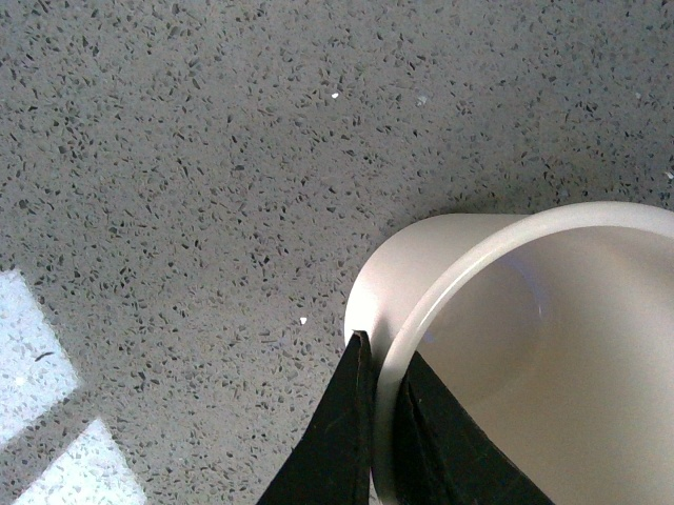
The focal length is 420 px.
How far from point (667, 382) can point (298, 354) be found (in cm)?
11.8

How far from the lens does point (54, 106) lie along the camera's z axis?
5.88 inches

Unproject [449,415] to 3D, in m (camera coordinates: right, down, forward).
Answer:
(0.019, 0.027, 0.072)

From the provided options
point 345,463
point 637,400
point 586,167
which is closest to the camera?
point 345,463

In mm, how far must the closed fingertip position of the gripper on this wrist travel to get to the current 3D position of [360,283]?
51

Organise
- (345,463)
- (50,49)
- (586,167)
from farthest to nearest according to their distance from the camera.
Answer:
(586,167), (50,49), (345,463)

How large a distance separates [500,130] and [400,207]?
0.051 meters

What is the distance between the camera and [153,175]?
154mm

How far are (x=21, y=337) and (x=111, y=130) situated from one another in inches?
3.31

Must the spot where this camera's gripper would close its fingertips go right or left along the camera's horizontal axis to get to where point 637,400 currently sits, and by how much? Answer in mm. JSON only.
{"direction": "right", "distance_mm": 77}

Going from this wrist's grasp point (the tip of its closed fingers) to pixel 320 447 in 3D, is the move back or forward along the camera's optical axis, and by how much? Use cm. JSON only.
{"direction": "back", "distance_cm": 3.7}

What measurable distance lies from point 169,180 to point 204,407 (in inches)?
3.49

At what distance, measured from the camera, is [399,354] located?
78 mm

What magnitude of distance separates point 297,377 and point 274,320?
0.99 inches

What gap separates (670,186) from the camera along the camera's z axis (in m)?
0.175

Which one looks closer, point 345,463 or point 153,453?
point 345,463

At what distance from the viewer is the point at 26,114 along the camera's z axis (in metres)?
0.149

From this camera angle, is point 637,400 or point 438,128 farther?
point 438,128

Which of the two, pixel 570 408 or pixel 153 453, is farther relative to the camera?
pixel 153 453

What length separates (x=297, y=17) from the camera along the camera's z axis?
154 millimetres

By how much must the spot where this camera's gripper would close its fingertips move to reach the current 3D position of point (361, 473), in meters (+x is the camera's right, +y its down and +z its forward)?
(-0.005, 0.010, -0.041)

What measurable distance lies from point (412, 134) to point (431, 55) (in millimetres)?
31

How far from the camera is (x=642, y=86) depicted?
169mm

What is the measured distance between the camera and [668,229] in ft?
0.251

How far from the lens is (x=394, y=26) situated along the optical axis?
0.516 ft

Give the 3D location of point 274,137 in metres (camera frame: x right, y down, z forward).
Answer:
(-0.023, -0.045, 0.156)

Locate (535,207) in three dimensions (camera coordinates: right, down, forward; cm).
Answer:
(8.1, -2.1, 17.1)
